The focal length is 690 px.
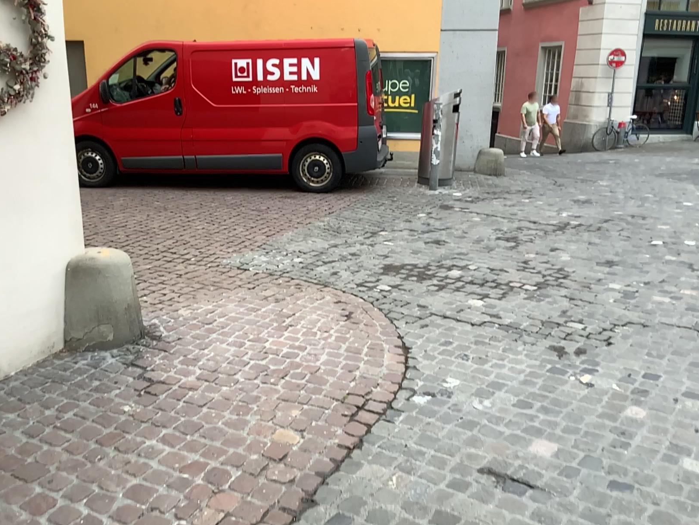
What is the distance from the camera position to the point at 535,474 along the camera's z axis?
2590 mm

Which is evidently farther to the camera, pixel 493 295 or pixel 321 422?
pixel 493 295

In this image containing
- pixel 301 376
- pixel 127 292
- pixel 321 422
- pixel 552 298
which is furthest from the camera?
pixel 552 298

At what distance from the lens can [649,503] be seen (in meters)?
2.42

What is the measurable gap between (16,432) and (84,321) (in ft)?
2.86

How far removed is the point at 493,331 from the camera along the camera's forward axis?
13.4 ft

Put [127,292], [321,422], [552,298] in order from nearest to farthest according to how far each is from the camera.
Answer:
[321,422] → [127,292] → [552,298]

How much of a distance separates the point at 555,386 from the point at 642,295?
5.77ft

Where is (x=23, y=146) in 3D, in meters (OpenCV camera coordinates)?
(-1.54, -0.55, 3.19)

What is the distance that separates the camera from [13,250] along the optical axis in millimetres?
3212

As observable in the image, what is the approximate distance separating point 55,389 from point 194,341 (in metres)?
0.81

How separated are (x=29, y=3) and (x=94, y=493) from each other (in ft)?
7.15

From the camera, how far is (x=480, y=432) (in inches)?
115

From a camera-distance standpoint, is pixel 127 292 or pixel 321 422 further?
pixel 127 292

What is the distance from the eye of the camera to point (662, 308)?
176 inches

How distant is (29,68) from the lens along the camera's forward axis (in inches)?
124

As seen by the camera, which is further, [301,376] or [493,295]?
[493,295]

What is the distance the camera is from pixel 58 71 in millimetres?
3323

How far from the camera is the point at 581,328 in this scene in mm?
4118

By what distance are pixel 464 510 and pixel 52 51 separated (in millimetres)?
2747

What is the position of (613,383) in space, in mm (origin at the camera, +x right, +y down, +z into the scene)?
(1273, 582, 3366)

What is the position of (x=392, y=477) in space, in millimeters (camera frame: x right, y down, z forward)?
(162, 805, 2584)

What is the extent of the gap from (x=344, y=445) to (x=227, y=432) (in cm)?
49
